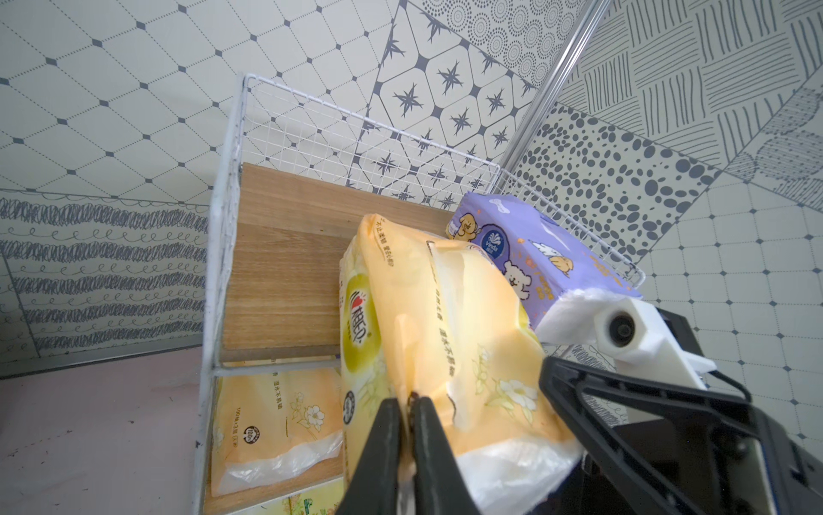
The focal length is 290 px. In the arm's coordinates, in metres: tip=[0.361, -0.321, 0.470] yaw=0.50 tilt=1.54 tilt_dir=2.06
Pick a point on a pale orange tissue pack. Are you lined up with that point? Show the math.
Pale orange tissue pack: pixel (445, 312)
Where the gripper would land if lowered straight down: (406, 414)
Error right in the picture ≈ 0.013 m
Error up in the picture ≈ 0.038 m
Picture right, in the arm's axes = (cos(yaw), sin(yaw)) = (cos(0.50), sin(0.50)) = (0.878, 0.479)
Picture up, in the arm's axes = (-sin(yaw), cos(yaw)) = (-0.479, 0.878)
Move = error right × picture right + error up × picture up = 0.013 × (0.878, 0.479) + 0.038 × (-0.479, 0.878) = (-0.007, 0.040) m
New position = tip + move = (0.361, -0.321) + (-0.007, 0.040) = (0.354, -0.281) m
Length of the move = √((-0.007)² + 0.040²) = 0.041 m
Lined up (within 0.02 m)? 0.041 ≥ 0.02, so no
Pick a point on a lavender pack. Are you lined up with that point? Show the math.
Lavender pack: pixel (534, 249)
Where the gripper would land if lowered straight down: (406, 414)
Error right in the picture ≈ 0.091 m
Error up in the picture ≈ 0.126 m
Picture right, in the arm's axes = (cos(yaw), sin(yaw)) = (cos(0.50), sin(0.50)) = (0.878, 0.479)
Picture up, in the arm's axes = (-sin(yaw), cos(yaw)) = (-0.479, 0.878)
Move = error right × picture right + error up × picture up = 0.091 × (0.878, 0.479) + 0.126 × (-0.479, 0.878) = (0.020, 0.154) m
New position = tip + move = (0.361, -0.321) + (0.020, 0.154) = (0.381, -0.167) m
Length of the move = √(0.020² + 0.154²) = 0.155 m
Lined up (within 0.02 m)? 0.155 ≥ 0.02, so no
